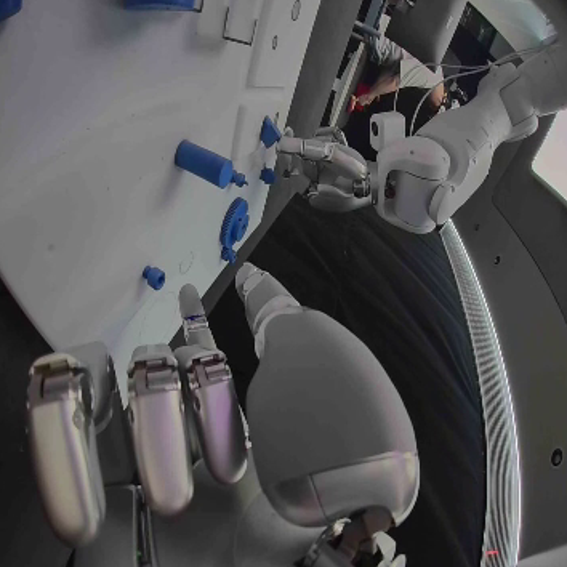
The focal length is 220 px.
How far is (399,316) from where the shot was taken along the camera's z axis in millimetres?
1134

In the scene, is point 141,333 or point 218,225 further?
point 218,225

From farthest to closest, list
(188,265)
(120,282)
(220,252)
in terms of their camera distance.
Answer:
(220,252)
(188,265)
(120,282)

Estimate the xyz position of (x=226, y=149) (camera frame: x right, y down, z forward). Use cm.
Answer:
(-5.5, -11.2, 20.7)

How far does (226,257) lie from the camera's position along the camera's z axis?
1.058 feet

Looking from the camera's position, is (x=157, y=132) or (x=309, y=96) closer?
(x=157, y=132)

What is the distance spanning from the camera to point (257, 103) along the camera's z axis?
0.22 m

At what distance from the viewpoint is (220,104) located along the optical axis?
0.520 ft

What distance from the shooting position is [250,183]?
313 millimetres

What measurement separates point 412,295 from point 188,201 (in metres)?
1.45

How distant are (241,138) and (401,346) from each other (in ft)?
3.59

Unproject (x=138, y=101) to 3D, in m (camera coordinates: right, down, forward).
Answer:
(-0.071, -0.080, 0.084)

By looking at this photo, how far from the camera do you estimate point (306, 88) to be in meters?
0.39

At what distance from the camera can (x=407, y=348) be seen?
102.3cm

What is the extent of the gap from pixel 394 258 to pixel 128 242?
1616 mm

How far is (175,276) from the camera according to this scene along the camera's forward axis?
20.5 cm

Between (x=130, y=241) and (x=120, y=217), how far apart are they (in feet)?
0.06

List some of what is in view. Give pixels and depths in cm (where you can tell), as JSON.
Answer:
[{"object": "small blue stud", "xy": [154, 276], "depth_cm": 13.8}, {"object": "board", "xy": [55, 149]}]
